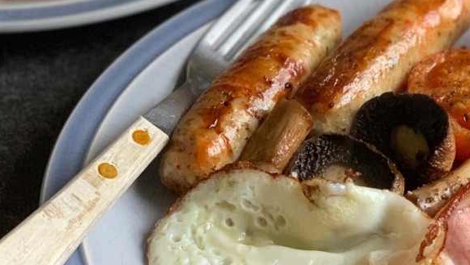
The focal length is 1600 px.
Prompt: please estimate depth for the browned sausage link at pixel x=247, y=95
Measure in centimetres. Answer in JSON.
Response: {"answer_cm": 56.4}

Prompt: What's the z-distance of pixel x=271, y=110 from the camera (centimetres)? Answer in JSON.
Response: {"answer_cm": 56.6}

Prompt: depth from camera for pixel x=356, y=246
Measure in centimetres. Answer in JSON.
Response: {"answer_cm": 52.5}

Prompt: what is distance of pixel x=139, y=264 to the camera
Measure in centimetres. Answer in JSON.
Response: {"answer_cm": 52.6}

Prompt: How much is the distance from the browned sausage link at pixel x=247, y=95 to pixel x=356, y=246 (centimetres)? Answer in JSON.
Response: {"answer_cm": 7.3}

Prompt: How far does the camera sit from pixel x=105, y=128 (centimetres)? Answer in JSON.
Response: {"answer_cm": 56.9}

